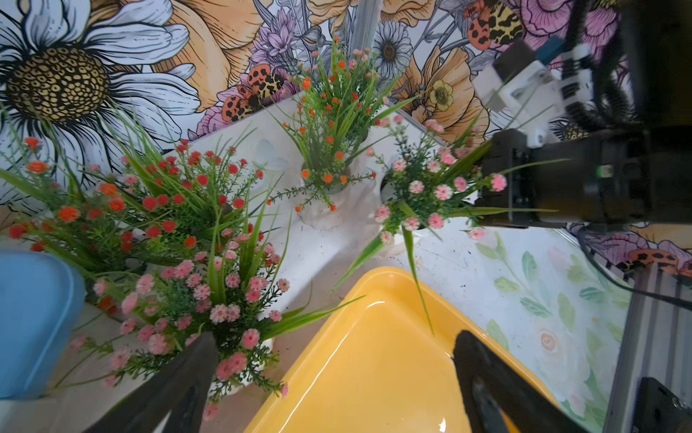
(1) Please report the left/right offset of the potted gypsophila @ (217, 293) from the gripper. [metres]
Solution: 0.091 m to the left or so.
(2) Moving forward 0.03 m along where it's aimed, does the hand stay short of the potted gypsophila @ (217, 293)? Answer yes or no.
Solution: Yes
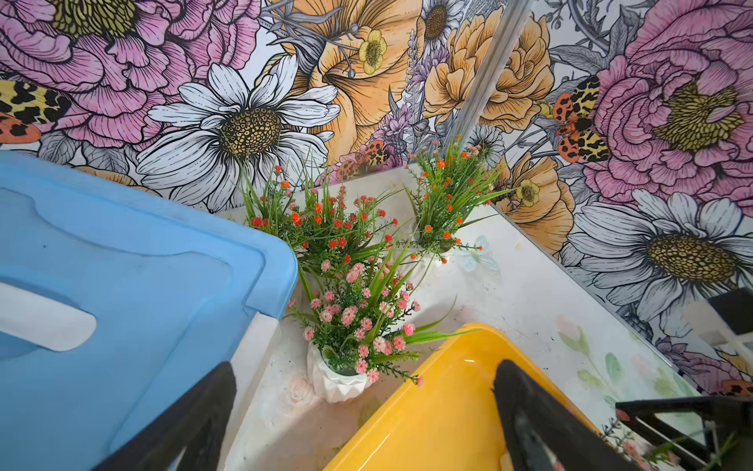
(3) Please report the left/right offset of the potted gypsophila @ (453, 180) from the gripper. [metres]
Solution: 0.153 m to the right or so.
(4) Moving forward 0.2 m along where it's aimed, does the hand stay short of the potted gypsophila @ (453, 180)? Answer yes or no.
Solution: Yes
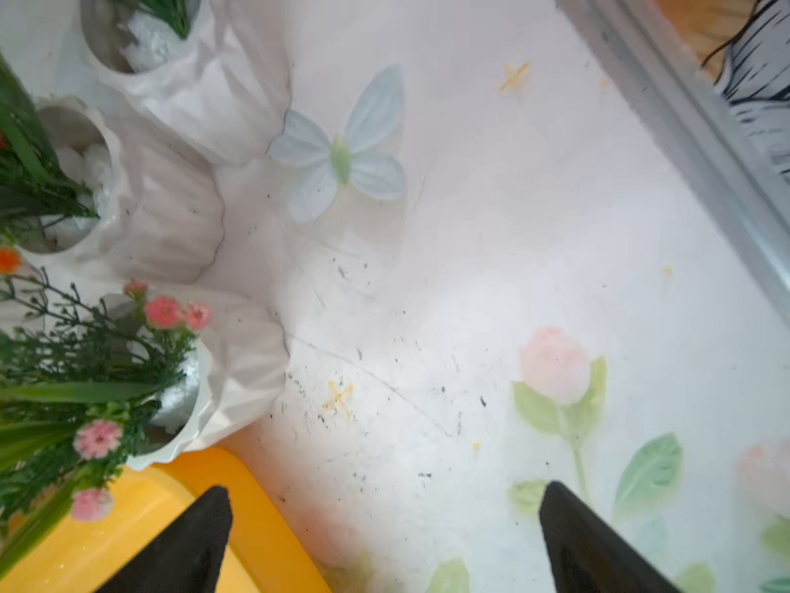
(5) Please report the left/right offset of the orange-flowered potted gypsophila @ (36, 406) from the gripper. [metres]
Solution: 0.129 m to the left or so.
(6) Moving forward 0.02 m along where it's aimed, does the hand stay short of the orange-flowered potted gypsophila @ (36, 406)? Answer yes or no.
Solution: Yes
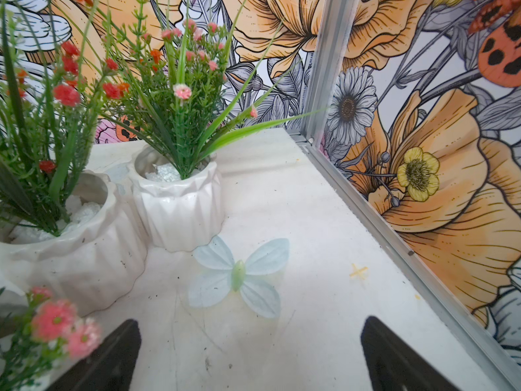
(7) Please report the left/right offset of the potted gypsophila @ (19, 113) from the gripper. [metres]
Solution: 0.131 m to the left or so.
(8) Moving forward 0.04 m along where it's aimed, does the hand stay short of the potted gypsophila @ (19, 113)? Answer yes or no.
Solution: Yes
